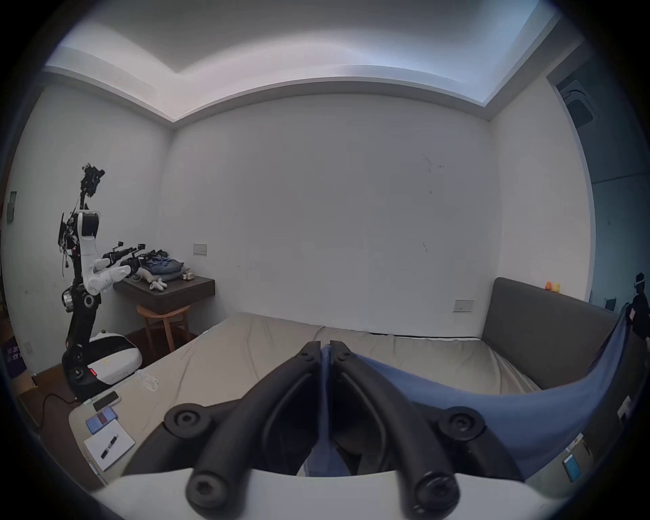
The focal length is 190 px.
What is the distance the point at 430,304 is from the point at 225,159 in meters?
1.995

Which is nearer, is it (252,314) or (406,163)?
(406,163)

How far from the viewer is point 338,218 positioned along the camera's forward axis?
1271mm

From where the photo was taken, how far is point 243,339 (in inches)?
41.05

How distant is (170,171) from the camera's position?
4.876 feet

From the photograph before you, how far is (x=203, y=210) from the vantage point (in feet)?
4.718

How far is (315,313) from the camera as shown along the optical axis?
1.356m

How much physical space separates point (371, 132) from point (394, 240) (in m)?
0.816

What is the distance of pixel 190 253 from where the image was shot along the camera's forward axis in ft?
4.946

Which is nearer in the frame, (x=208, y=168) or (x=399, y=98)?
(x=399, y=98)

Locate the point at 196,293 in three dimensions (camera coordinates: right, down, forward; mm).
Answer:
(-999, 252, 1262)

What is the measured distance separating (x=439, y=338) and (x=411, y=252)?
704 millimetres

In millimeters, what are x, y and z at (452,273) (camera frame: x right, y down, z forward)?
(909, 92, 1178)

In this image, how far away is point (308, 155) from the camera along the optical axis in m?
1.258

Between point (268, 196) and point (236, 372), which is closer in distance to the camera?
point (236, 372)

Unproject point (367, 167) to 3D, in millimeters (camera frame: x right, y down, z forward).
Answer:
(292, -649, 1210)

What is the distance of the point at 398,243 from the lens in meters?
1.226

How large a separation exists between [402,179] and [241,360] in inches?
58.23

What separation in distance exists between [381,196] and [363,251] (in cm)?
39.1

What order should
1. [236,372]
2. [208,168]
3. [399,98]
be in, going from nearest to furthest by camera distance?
1. [236,372]
2. [399,98]
3. [208,168]

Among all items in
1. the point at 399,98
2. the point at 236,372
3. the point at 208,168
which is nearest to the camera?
the point at 236,372

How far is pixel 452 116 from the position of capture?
1050 mm

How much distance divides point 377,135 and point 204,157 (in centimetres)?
151.2
